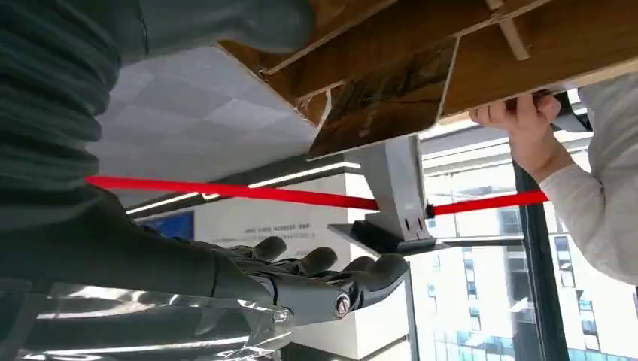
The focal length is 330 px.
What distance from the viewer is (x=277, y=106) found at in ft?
7.559

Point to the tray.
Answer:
(420, 74)

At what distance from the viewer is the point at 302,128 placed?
279.4cm
